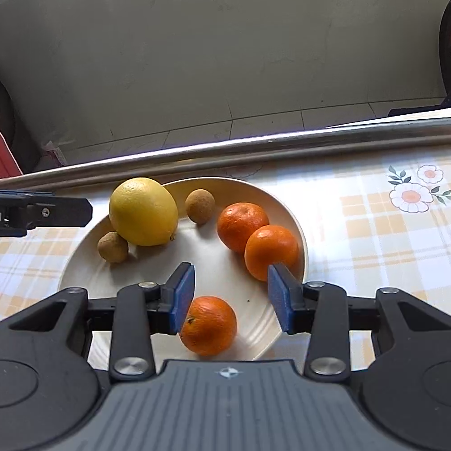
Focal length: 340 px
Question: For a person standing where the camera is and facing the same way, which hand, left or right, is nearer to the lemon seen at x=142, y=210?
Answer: Left.

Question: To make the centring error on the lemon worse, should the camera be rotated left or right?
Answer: Right.

